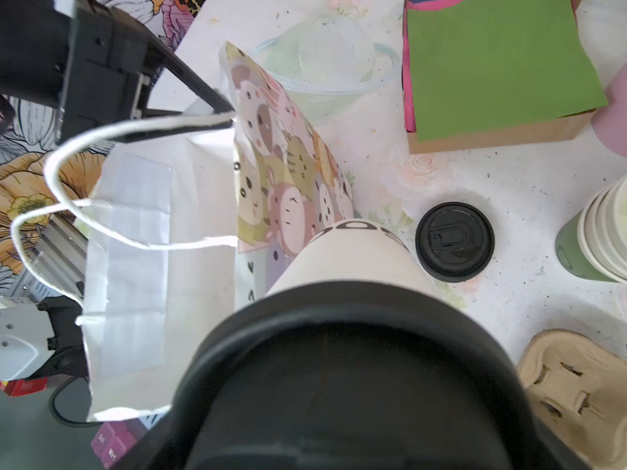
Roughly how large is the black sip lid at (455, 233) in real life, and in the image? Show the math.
Actual size ≈ 8.7 cm
Edges: (455, 202), (455, 281)
Size in the image = 281 − 202 = 79 px
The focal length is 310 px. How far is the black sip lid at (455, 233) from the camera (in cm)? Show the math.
Distance = focal length × actual size ÷ size in the image = 310 × 8.7 ÷ 79 = 34.1 cm
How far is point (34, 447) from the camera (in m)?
0.51
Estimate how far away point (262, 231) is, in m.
0.18
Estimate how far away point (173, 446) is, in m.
0.07
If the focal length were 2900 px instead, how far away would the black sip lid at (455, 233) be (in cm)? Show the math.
Distance = focal length × actual size ÷ size in the image = 2900 × 8.7 ÷ 79 = 319.4 cm
